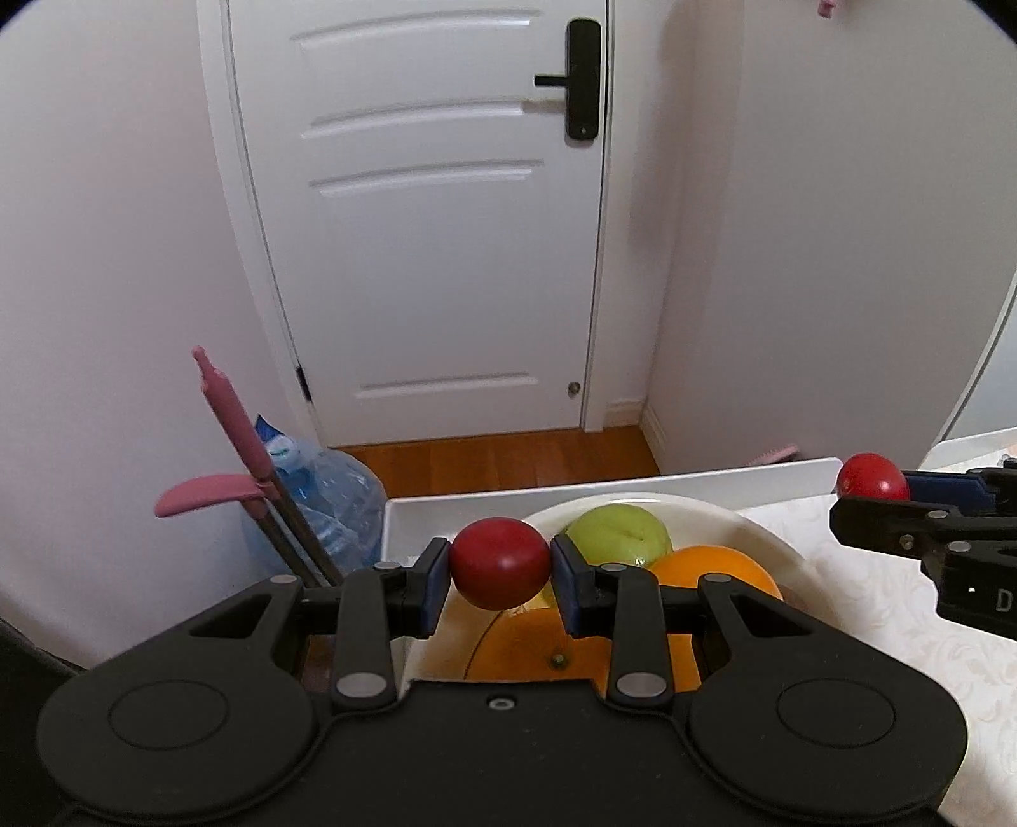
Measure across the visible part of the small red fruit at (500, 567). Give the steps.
Physical size: about 2.9 cm
Edge pixels: (500, 517), (500, 610)
Size in the image = 610 - 517 = 93 px
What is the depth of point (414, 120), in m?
0.778
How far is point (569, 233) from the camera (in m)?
0.984
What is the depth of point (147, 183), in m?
0.525
